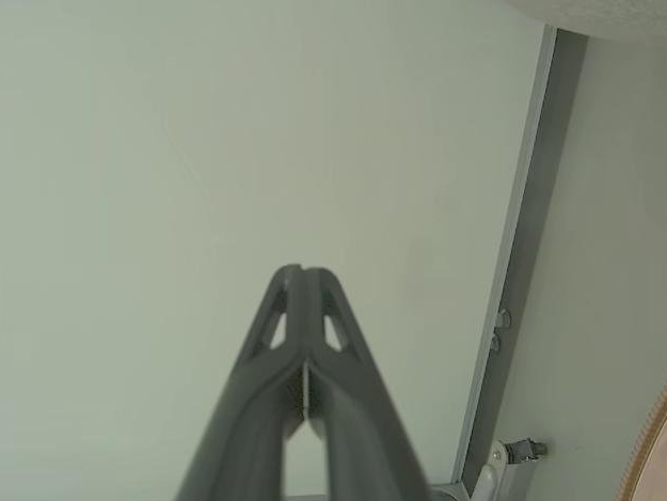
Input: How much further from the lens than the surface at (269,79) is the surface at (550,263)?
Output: That's about 16.9 cm.
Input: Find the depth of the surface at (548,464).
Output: I'd estimate 90.6 cm.
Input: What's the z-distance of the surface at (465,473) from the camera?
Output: Depth: 113.6 cm.
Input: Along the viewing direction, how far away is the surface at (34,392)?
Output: Roughly 86.1 cm.
